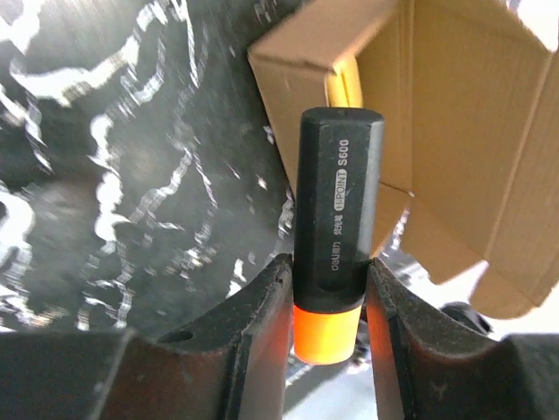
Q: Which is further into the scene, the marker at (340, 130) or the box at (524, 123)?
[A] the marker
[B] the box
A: B
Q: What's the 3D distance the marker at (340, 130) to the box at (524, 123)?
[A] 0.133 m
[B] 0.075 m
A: A
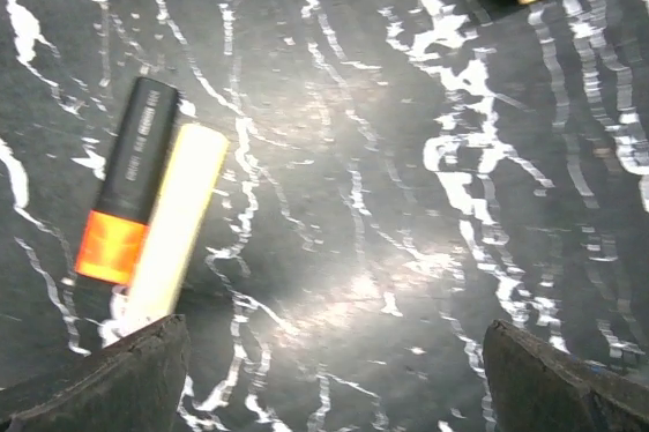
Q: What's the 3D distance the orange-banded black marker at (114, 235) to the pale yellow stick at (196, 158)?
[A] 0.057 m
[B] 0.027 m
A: A
